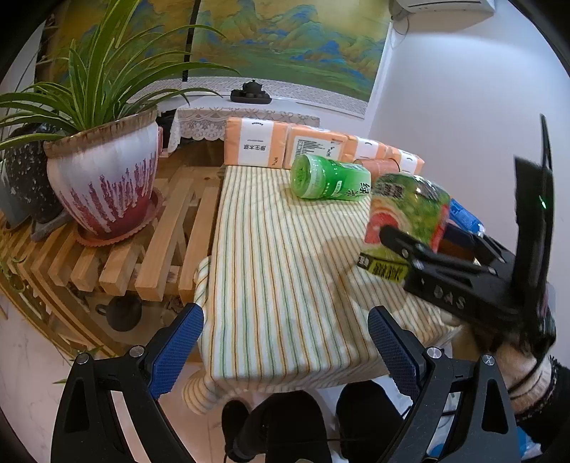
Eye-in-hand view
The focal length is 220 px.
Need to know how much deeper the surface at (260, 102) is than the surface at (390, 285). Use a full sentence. From the camera, the surface at (260, 102) is more distant than the surface at (390, 285) by 82 cm.
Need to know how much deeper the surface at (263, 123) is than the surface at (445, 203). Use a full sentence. From the camera, the surface at (263, 123) is more distant than the surface at (445, 203) by 19 cm.
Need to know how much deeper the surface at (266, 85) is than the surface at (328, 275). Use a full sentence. From the camera, the surface at (266, 85) is more distant than the surface at (328, 275) by 114 cm.
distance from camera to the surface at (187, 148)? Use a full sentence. From where the picture was taken, the surface at (187, 148) is about 110 cm away.
